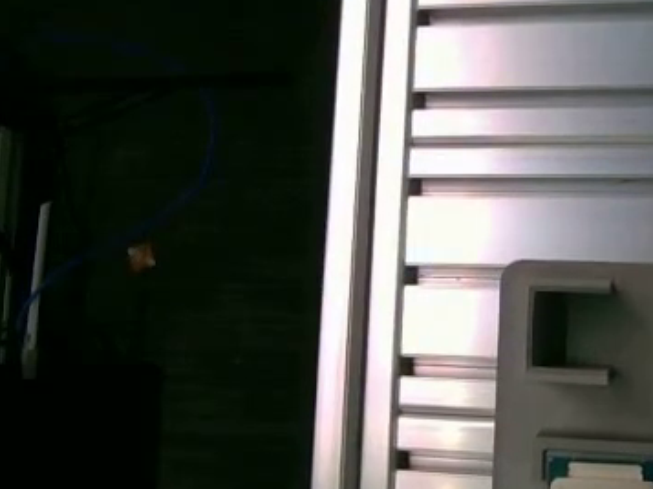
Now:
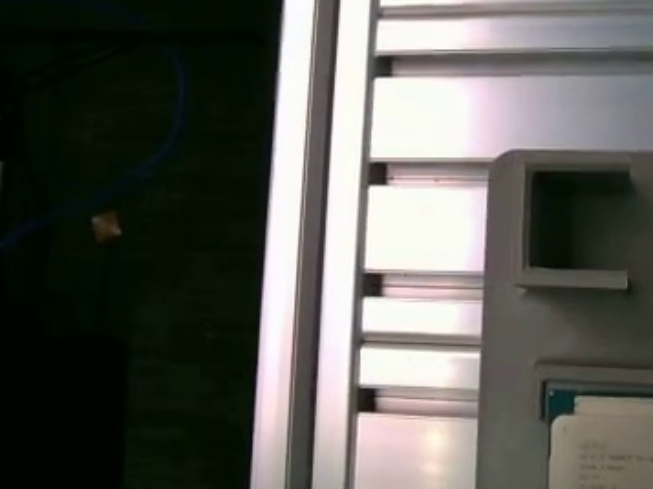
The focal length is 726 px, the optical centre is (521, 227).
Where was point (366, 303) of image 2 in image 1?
[402, 381]
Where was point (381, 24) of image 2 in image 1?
[413, 152]
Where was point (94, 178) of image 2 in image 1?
[130, 212]
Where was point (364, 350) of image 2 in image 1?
[401, 420]
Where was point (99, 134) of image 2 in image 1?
[135, 171]
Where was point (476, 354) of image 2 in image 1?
[491, 424]
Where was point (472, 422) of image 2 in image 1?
[488, 479]
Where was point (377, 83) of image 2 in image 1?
[410, 201]
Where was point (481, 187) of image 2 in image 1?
[495, 287]
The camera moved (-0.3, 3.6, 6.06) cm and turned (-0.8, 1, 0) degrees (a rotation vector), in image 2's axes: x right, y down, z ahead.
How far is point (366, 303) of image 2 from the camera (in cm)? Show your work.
Match in image 1: (402, 381)
Lens distortion: small
Without the rotation = (402, 381) rotated by (0.8, -1, 0) degrees = (389, 371)
Shift in y = 371 - 303 = 68 px
Pixels from centre = 371 - 227 = 144 px
Depth = (focal length * move down - pixels from centre * move ahead) / shift = (726 * 3.6 - 144 * 6.06) / 68 = (2613.6 - 872.64) / 68 = 1740.96 / 68 = 25.6 cm
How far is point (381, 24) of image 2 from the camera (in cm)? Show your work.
Match in image 1: (413, 152)
Lens distortion: small
Without the rotation = (413, 152) rotated by (0.8, -1, 0) degrees = (400, 142)
Shift in y = 142 - 24 = 118 px
Pixels from centre = 142 - 227 = -85 px
Depth = (focal length * move down - pixels from centre * move ahead) / shift = (726 * 3.6 - (-85) * 6.06) / 118 = (2613.6 - (-515.1)) / 118 = 3128.7 / 118 = 26.5 cm
